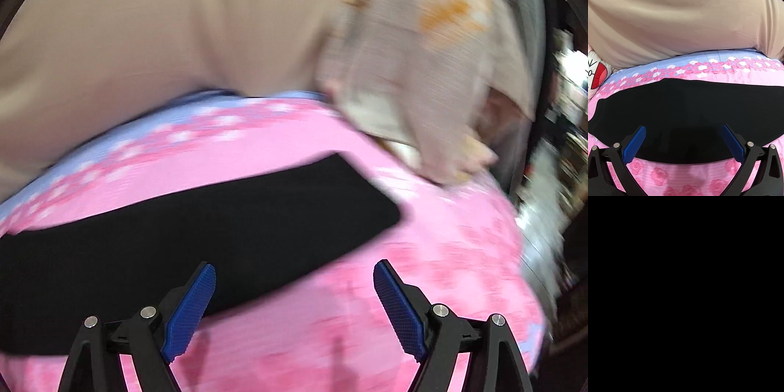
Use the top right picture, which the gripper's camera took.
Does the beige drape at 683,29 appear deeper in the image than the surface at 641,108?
yes
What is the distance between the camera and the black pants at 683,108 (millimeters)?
about 212 mm
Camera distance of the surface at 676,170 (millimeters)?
about 128 mm
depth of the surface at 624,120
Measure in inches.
about 8.1 in
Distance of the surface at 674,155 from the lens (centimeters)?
about 14.6 cm
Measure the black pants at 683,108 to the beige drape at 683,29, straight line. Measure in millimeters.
about 300 mm
